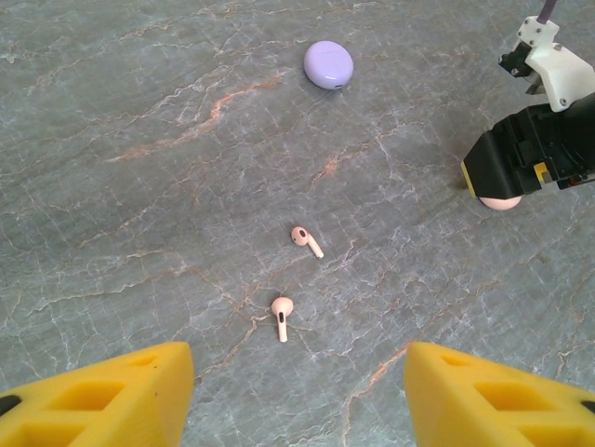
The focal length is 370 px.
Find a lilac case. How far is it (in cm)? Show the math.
Position in the image: (327, 60)
Endpoints: (304, 65), (352, 65)
Apparent size = 352 - 304 = 48 px
Actual size ≈ 4.8 cm
Depth = focal length × actual size / apparent size = 370 × 4.8 / 48 = 37.0 cm
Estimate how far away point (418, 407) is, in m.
0.082
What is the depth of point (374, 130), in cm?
36.2
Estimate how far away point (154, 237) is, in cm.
27.6
